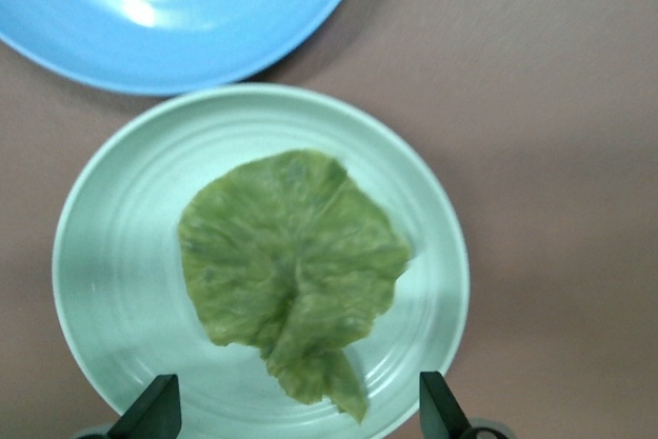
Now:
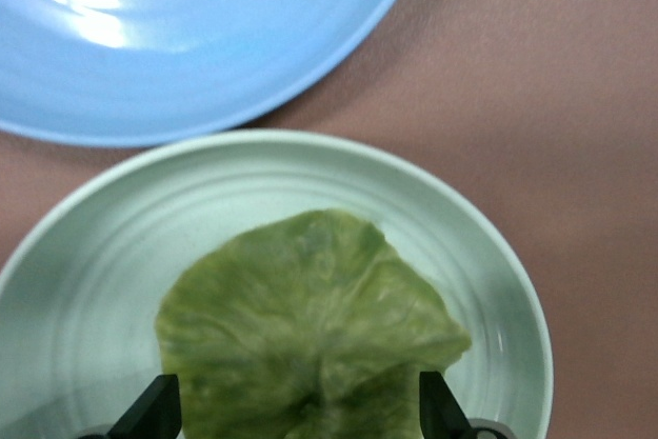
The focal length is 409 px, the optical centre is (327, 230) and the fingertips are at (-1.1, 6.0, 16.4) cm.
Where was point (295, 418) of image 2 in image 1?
[277, 306]
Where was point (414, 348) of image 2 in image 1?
[365, 253]
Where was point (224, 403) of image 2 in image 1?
[225, 289]
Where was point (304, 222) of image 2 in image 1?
[287, 158]
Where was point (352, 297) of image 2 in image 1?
[321, 215]
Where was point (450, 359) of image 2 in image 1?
[395, 266]
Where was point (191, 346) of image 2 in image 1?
[202, 247]
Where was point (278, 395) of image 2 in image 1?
[264, 285]
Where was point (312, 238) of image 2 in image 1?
[292, 170]
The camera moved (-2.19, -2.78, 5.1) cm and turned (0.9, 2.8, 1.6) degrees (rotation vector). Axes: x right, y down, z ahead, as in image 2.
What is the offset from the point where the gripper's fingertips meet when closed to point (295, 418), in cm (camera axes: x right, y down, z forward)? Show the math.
Match in image 1: (277, 306)
Lens distortion: small
Without the rotation = (277, 306) rotated by (-0.9, -2.8, -1.6) degrees = (259, 315)
Disparity in y = 315 - 418 = -103 px
Pixels from centre = 315 - 230 = 85 px
Depth = (focal length · move down - pixels from centre · move ahead) / disparity = (409 · (-2.78) - 85 · 5.1) / (-103) = (-1137.02 - 433.5) / (-103) = -1570.52 / (-103) = 15.2 cm
Right of the camera = (x - centre x) · depth / focal length = (295 - 327) · 15.2 / 409 = -1.2 cm
Down from the camera = (y - centre y) · depth / focal length = (418 - 230) · 15.2 / 409 = 7.0 cm
Offset = (right, down, depth) - fingertips = (-1.2, 7.0, 15.2) - (-1.1, 6.0, 16.4) = (-0.1, 1.0, -1.2) cm
Between the fingers? yes
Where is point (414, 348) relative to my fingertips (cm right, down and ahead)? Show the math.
Match in image 1: (365, 253)
Lens distortion: small
Without the rotation = (365, 253) rotated by (-0.9, -2.8, -1.6) degrees = (346, 259)
Disparity in y = 259 - 348 = -89 px
Pixels from centre = 259 - 230 = 29 px
Depth = (focal length · move down - pixels from centre · move ahead) / disparity = (409 · (-2.78) - 29 · 5.1) / (-89) = (-1137.02 - 147.9) / (-89) = -1284.92 / (-89) = 14.4 cm
Right of the camera = (x - centre x) · depth / focal length = (414 - 327) · 14.4 / 409 = 3.1 cm
Down from the camera = (y - centre y) · depth / focal length = (348 - 230) · 14.4 / 409 = 4.2 cm
Offset = (right, down, depth) - fingertips = (3.1, 4.2, 14.4) - (-1.1, 6.0, 16.4) = (4.2, -1.8, -2.0) cm
Between the fingers? no
